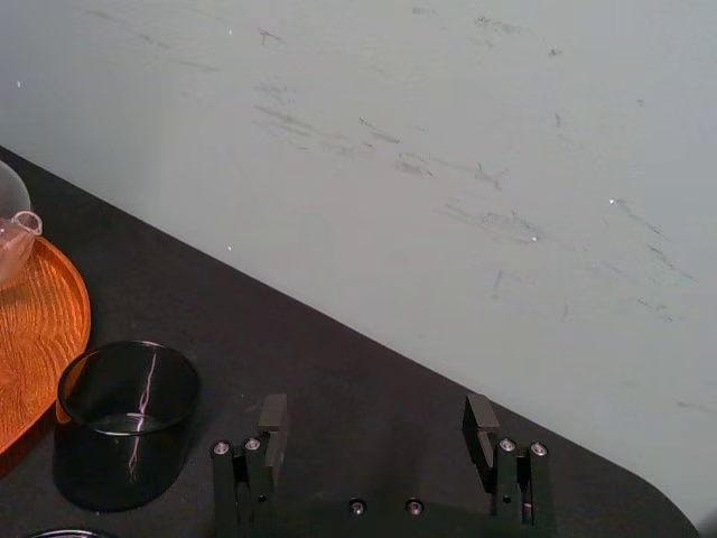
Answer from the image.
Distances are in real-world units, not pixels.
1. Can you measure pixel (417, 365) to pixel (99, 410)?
0.278 m
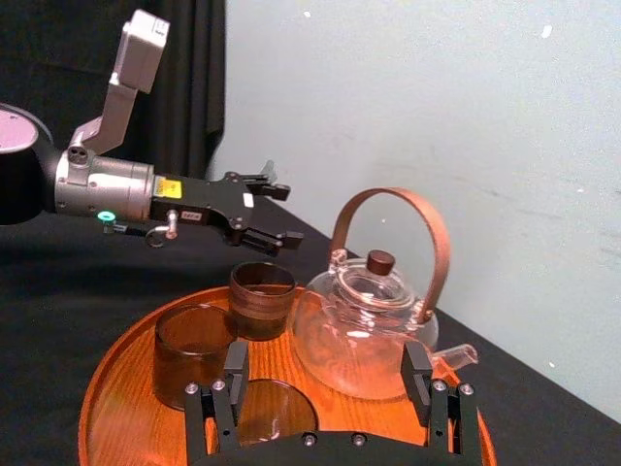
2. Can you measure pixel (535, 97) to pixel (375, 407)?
0.389 m
